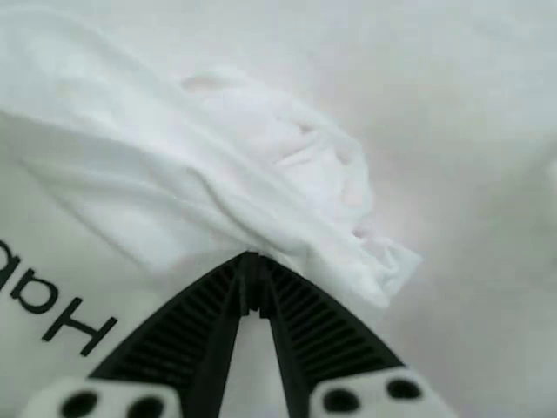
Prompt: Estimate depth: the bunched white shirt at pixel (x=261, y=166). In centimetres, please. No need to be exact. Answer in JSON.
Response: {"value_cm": 15}

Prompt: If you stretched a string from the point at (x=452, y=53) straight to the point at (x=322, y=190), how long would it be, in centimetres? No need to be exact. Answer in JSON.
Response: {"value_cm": 7}

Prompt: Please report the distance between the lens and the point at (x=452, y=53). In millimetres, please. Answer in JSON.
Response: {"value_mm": 138}

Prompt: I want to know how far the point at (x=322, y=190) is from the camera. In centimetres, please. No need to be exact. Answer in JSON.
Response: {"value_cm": 15}

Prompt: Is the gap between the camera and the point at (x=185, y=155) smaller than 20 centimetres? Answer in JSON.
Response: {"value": true}

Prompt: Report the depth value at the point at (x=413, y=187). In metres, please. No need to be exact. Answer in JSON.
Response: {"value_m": 0.15}

